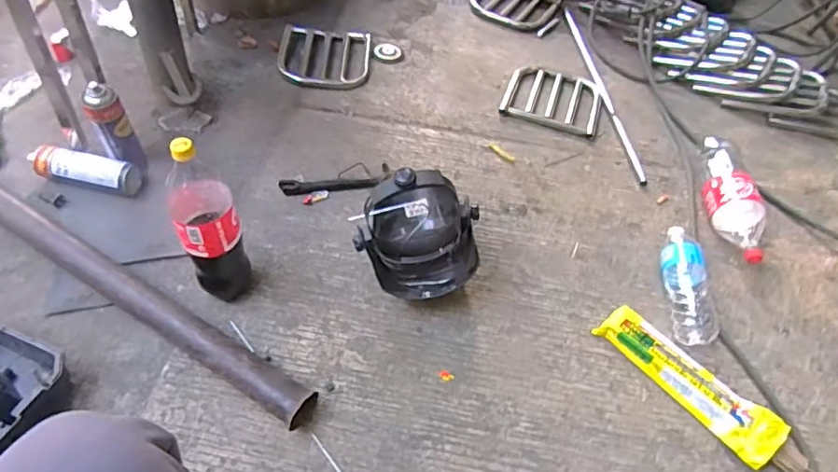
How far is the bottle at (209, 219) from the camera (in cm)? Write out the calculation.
Endpoints: (178, 137), (231, 302)
Physical span ≈ 27.9 cm
Apparent span = sqrt((231 - 178)^2 + (302 - 137)^2) = 173 px
Focal length ≈ 560 px
Distance from the camera = focal length * physical span / apparent span = 560 * 27.9 / 173 = 90.3 cm
